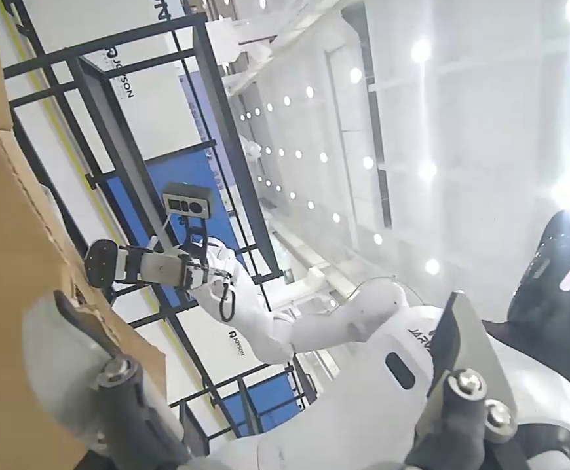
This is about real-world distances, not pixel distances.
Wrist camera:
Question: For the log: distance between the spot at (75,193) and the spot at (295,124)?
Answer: About 5.32 m.

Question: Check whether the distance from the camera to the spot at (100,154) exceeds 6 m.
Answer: No.

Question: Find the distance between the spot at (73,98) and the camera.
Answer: About 2.58 m.

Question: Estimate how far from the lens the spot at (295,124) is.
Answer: About 7.09 m.

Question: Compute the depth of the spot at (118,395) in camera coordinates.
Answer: About 0.07 m.

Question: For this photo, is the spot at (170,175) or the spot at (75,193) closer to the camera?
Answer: The spot at (75,193).

